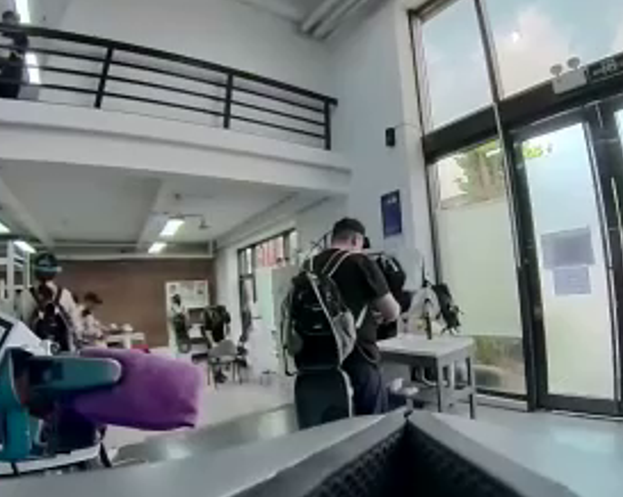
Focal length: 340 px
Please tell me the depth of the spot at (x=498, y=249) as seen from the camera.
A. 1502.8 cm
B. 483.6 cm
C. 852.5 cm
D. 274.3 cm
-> D. 274.3 cm
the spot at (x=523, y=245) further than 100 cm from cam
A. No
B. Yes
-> B. Yes
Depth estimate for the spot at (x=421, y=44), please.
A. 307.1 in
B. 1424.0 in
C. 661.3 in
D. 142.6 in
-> D. 142.6 in
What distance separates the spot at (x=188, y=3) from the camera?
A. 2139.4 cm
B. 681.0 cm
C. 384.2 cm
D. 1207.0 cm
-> C. 384.2 cm
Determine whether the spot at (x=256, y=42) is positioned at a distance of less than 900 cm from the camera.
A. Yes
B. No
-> A. Yes
